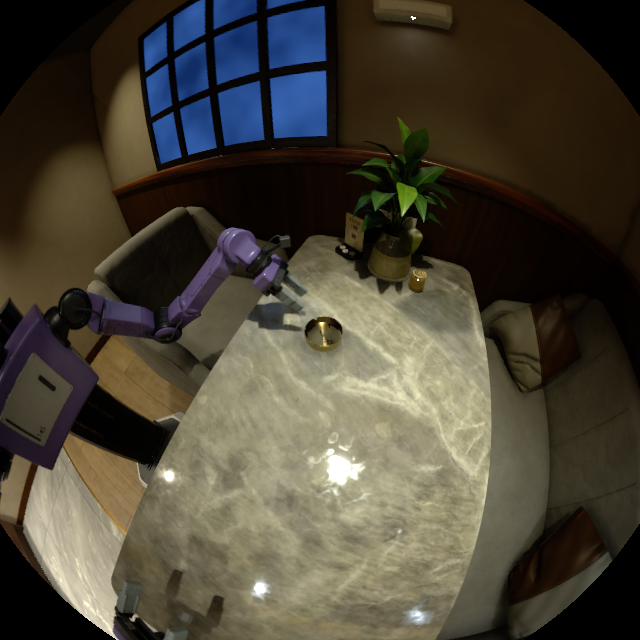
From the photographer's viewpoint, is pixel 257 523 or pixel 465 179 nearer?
pixel 257 523

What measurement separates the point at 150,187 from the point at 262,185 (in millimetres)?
972

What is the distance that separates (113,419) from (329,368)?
0.847 m

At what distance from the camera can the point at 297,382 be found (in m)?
0.542

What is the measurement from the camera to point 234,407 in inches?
19.46

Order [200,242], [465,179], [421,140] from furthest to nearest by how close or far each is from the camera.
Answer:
1. [200,242]
2. [465,179]
3. [421,140]

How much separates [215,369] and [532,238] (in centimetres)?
130.9

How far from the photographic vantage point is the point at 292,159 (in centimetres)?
80.3

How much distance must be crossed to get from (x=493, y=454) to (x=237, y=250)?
3.535 ft

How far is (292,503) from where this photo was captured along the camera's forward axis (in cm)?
35.2

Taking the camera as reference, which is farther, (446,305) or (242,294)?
(242,294)

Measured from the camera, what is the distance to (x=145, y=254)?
2.791ft

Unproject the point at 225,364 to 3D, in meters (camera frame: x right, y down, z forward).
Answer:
(-0.256, 0.120, 0.574)

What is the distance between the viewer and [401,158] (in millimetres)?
606

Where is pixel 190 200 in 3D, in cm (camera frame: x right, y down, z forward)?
(-79.9, -73.7, 111.8)

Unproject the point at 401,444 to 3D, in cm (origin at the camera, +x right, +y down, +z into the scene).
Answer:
(17.9, 27.4, 42.9)

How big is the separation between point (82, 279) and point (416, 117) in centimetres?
249.8

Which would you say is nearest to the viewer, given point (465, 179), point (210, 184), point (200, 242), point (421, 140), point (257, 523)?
point (257, 523)

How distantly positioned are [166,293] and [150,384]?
794 mm

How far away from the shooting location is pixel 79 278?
44.85 inches

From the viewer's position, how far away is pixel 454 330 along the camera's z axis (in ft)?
2.088

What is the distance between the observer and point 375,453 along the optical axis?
42.1 cm
